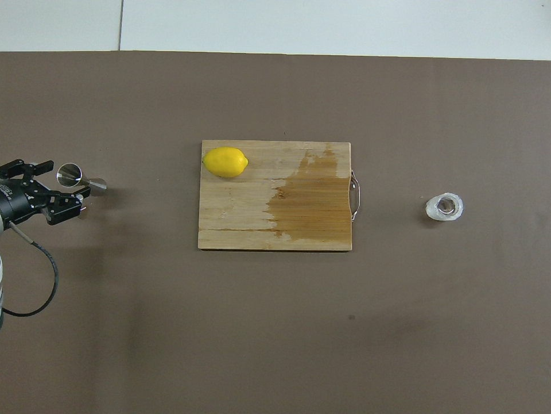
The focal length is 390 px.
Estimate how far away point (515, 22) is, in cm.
95.7
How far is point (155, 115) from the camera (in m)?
0.902
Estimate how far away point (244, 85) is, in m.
0.923
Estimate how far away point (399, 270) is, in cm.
86.2
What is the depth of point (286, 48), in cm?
93.5
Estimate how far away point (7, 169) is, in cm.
70.4
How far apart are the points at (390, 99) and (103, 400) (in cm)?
90.8
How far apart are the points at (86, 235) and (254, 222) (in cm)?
36.8
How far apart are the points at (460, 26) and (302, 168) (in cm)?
52.6
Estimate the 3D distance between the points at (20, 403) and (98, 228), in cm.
38.4
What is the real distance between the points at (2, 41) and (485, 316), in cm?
127.5
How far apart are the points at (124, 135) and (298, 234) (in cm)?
45.3
